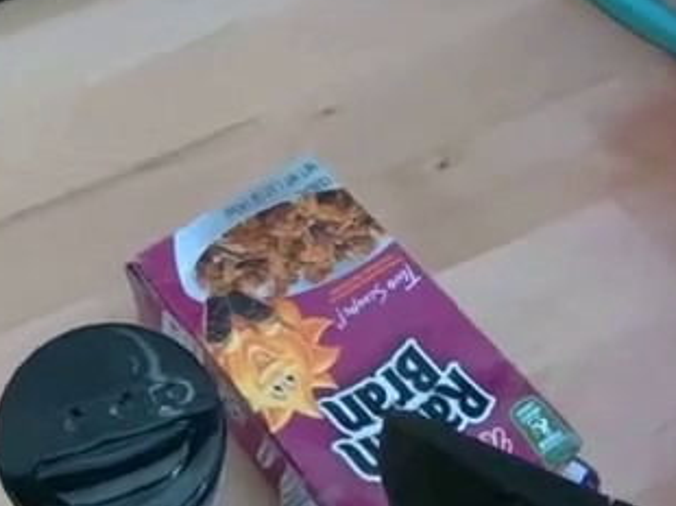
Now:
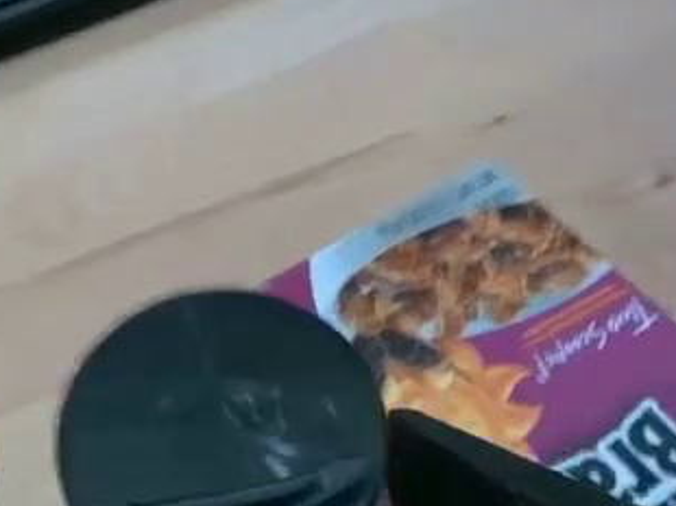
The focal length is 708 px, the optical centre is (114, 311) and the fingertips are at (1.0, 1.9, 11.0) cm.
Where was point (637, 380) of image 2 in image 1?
[405, 325]
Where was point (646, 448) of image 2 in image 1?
[406, 373]
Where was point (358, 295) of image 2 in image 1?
[211, 264]
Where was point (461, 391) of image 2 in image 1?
[285, 337]
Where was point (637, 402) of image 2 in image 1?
[403, 341]
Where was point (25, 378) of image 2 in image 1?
out of view
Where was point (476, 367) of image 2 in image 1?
[296, 318]
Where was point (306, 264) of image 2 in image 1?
[171, 240]
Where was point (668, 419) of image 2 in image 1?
[422, 352]
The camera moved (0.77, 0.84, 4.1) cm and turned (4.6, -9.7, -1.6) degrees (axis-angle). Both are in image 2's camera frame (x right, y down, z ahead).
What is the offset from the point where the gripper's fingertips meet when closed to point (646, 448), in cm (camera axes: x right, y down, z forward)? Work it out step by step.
Match in image 1: (406, 373)
Lens distortion: small
Corrected for the turn = (406, 373) rotated by (-4.6, 9.7, 1.6) degrees = (560, 450)
Parallax in x = 560 − 646 = -86 px
Pixels from centre = 560 − 114 = 446 px
Depth = (focal length × move right − pixels from centre × move ahead) ÷ parallax = (708 × 0.77 − 446 × 4.1) ÷ (-86) = (545.16 − 1828.6) ÷ (-86) = -1283.44 ÷ (-86) = 14.9 cm
Right of the camera = (x − centre x) × depth ÷ focal length = (646 − 114) × 14.9 ÷ 708 = 11.2 cm
Down from the camera = (y − centre y) × depth ÷ focal length = (448 − 311) × 14.9 ÷ 708 = 2.9 cm
Offset = (right, down, depth) − fingertips = (11.2, 2.9, 14.9) − (1.0, 1.9, 11.0) = (10.2, 1.0, 3.9) cm
Would the fingertips close on that exact spot? no
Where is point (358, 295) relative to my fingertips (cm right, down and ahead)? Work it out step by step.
Match in image 1: (211, 264)
Lens distortion: small
Corrected for the turn = (211, 264) rotated by (-4.6, 9.7, 1.6) degrees = (338, 325)
Parallax in y = 325 − 295 = 30 px
Pixels from centre = 325 − 311 = 14 px
Depth = (focal length × move down − pixels from centre × move ahead) ÷ parallax = (708 × 0.84 − 14 × 4.1) ÷ 30 = (594.72 − 57.4) ÷ 30 = 537.32 ÷ 30 = 17.9 cm
Right of the camera = (x − centre x) × depth ÷ focal length = (358 − 114) × 17.9 ÷ 708 = 6.2 cm
Down from the camera = (y − centre y) × depth ÷ focal length = (295 − 311) × 17.9 ÷ 708 = -0.4 cm
Offset = (right, down, depth) − fingertips = (6.2, -0.4, 17.9) − (1.0, 1.9, 11.0) = (5.2, -2.3, 6.9) cm
Would the fingertips close on that exact spot? no
